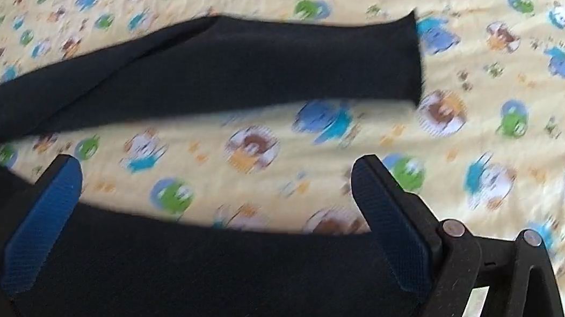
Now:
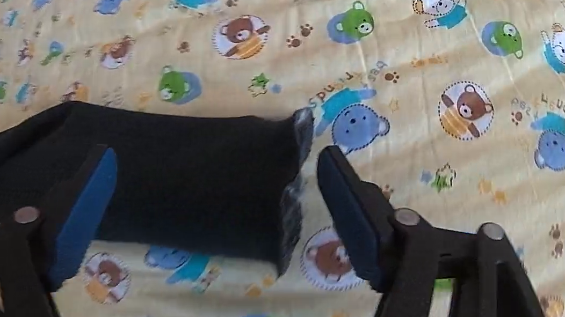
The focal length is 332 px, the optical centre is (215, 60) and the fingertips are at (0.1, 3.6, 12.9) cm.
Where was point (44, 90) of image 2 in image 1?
[167, 16]
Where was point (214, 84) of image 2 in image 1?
[341, 8]
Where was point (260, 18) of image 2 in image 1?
out of view
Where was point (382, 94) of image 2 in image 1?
[452, 23]
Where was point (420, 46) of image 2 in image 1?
[471, 1]
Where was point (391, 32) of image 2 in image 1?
out of view
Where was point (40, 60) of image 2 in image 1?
out of view
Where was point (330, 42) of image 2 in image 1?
out of view
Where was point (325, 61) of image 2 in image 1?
[415, 2]
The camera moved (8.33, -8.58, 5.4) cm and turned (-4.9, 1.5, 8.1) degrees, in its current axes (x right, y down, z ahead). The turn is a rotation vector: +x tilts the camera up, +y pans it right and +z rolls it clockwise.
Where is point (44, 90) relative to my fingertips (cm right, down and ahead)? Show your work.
In image 1: (167, 16)
Lens distortion: too large to triangulate
Estimated depth ≈ 24.9 cm
Right of the camera ≈ -14.2 cm
Down from the camera ≈ 2.5 cm
Offset = (right, down, depth) - fingertips = (-14.2, 2.5, 24.9) - (0.1, 3.6, 12.9) = (-14.3, -1.1, 12.0) cm
Would the fingertips close on that exact spot? no
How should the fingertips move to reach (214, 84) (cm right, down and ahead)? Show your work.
In image 1: (341, 8)
Lens distortion: small
Corrected for the turn = (341, 8) rotated by (4.9, -1.5, -8.1) degrees = (323, -38)
Parallax in y = -38 - 84 = -122 px
Pixels from centre = -38 - 60 = -98 px
Depth = (focal length × move down - pixels from centre × move ahead) / parallax = (332 × (-8.58) - (-98) × 5.4) / (-122) = (-2848.56 - (-529.2)) / (-122) = -2319.36 / (-122) = 19.0 cm
Right of the camera = (x - centre x) × depth / focal length = (214 - 215) × 19.0 / 332 = -0.1 cm
Down from the camera = (y - centre y) × depth / focal length = (84 - 60) × 19.0 / 332 = 1.4 cm
Offset = (right, down, depth) - fingertips = (-0.1, 1.4, 19.0) - (0.1, 3.6, 12.9) = (-0.2, -2.2, 6.1) cm
Would the fingertips close on that exact spot? no
